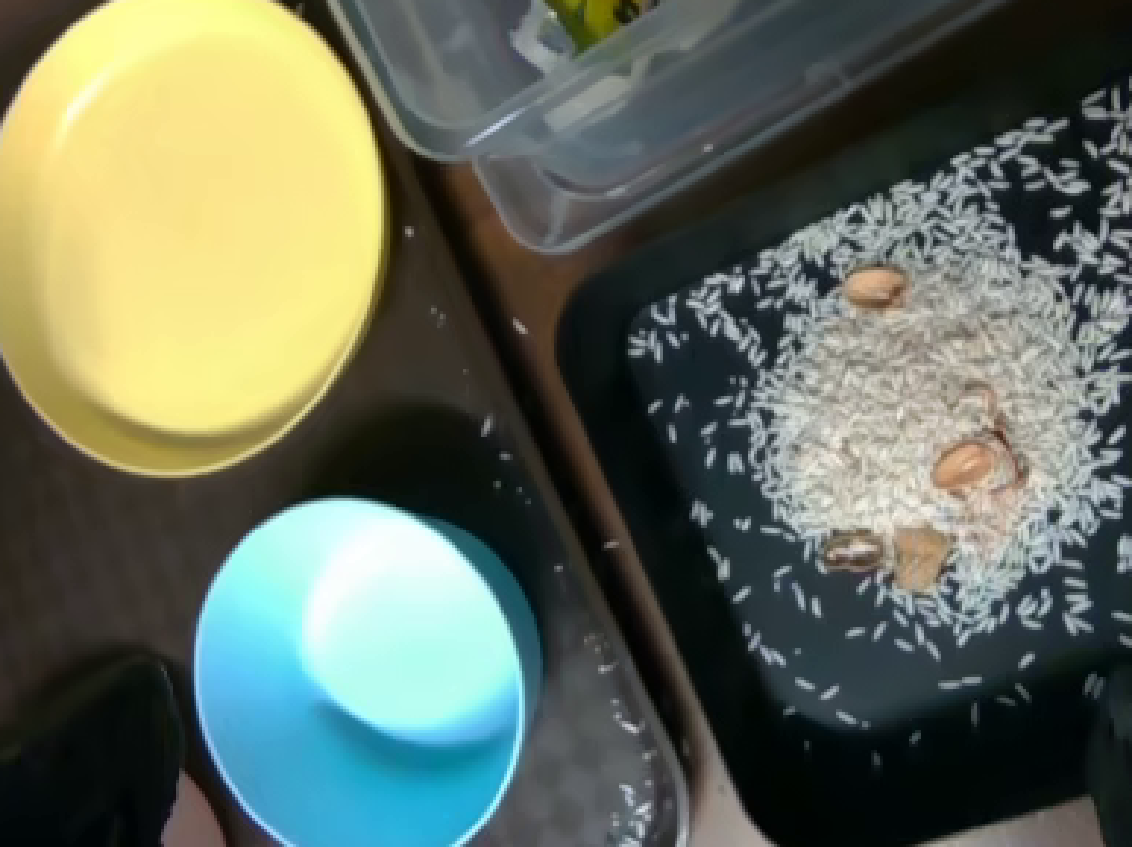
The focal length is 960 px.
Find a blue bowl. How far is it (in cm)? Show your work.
Position in the image: (368, 640)
Edges: (196, 642), (524, 733)
Size in pixels = √((524 - 196)² + (733 - 642)²) = 340 px
Real size ≈ 11.8 cm
Depth = focal length · real size / size in pixels = 960 · 11.8 / 340 = 33.3 cm
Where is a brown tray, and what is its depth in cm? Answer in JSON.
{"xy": [48, 558], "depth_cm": 39.4}
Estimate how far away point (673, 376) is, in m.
0.317
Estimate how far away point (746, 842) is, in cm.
31.3
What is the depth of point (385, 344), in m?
0.349
